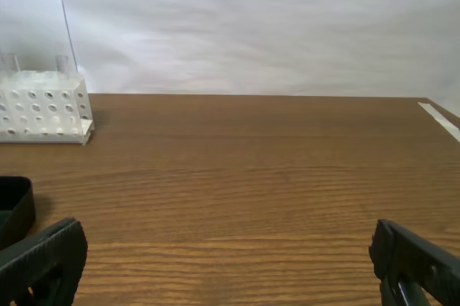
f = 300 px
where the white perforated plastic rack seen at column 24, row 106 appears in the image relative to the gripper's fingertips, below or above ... above
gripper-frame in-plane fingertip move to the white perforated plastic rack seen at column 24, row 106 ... 28.9cm to the left, then 7.2cm down
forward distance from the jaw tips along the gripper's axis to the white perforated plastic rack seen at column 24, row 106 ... 30.9cm
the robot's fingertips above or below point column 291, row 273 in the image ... above
